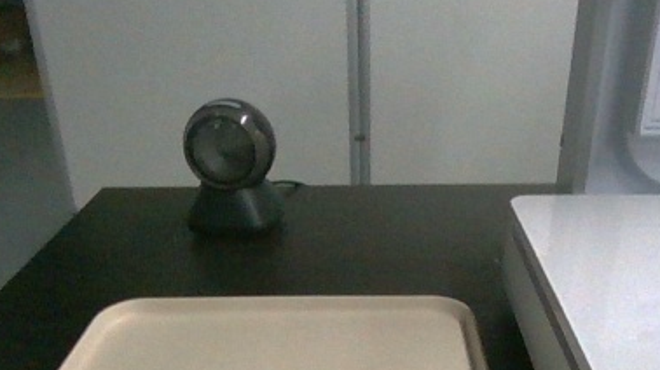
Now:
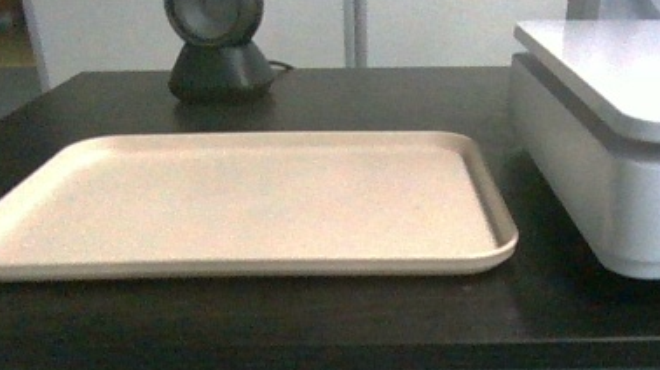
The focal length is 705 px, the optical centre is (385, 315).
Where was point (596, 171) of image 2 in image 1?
out of view
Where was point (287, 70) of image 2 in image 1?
[295, 189]
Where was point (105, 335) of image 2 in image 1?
out of view
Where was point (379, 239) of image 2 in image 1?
out of view
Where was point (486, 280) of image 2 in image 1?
out of view
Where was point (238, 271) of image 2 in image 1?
out of view
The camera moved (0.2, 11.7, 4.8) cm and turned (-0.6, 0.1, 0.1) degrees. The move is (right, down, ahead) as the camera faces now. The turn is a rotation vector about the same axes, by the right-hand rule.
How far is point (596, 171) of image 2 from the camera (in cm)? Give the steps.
Match in image 1: out of view, so can't triangulate
Depth ≈ 33.1 cm
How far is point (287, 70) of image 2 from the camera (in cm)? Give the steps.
Match in image 1: (295, 189)
Lens distortion: small
Without the rotation = (295, 189) rotated by (0.6, -0.1, -0.1) degrees = (293, 181)
Parallax in y = 181 − 70 = 111 px
Pixels from centre = 181 − 315 = -134 px
Depth = (focal length × move down − pixels from centre × move ahead) / parallax = (705 × 11.7 − (-134) × 4.8) / 111 = (8248.5 − (-643.2)) / 111 = 8891.7 / 111 = 80.1 cm
